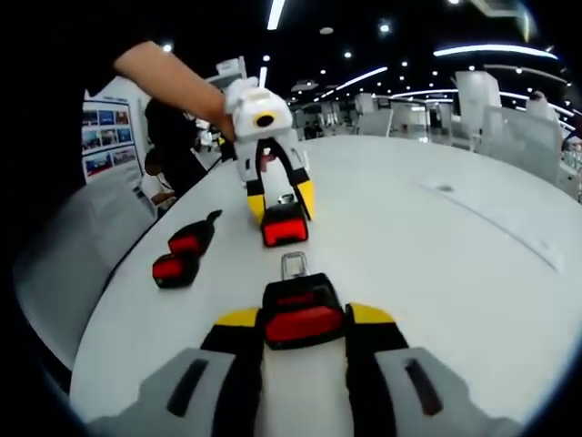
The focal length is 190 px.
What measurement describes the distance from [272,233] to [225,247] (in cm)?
7.5

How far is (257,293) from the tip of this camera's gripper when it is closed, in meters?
0.050

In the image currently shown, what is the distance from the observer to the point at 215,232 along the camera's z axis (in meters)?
0.279

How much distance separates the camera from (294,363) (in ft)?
0.313

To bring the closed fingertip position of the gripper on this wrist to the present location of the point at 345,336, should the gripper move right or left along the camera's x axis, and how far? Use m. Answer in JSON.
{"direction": "right", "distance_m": 0.025}

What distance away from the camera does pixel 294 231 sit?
204 millimetres

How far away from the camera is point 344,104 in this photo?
5.353 meters

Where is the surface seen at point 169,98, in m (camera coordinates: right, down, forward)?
(-0.210, -0.203, 0.211)

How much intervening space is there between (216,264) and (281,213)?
0.096 m

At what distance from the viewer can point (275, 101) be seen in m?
0.192

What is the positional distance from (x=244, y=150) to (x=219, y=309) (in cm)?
19.9

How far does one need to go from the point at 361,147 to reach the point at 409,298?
76.0 centimetres

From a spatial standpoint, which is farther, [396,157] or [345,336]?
[396,157]

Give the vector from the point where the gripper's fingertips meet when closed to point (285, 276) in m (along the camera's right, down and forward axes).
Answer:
(-0.016, -0.014, 0.043)

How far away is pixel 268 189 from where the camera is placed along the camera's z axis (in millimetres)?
424

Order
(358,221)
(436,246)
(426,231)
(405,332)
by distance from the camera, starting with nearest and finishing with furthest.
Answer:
(405,332), (436,246), (426,231), (358,221)

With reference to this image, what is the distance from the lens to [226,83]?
1.900 m

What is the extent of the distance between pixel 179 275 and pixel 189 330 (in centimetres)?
6.1

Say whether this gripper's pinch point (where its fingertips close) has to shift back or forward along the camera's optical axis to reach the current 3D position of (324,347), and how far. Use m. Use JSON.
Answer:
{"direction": "back", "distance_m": 0.022}

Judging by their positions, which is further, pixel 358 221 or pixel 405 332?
pixel 358 221

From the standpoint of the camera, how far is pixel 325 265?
0.175m

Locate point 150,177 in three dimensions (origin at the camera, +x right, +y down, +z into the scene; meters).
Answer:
(-1.493, -0.468, 1.483)

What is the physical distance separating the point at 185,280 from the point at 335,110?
21.872 feet

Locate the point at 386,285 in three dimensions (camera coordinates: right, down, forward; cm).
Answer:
(7.1, 5.0, 13.7)

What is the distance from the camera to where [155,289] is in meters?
0.175

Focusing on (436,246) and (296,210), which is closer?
(436,246)

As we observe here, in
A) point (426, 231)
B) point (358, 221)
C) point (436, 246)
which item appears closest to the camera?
point (436, 246)
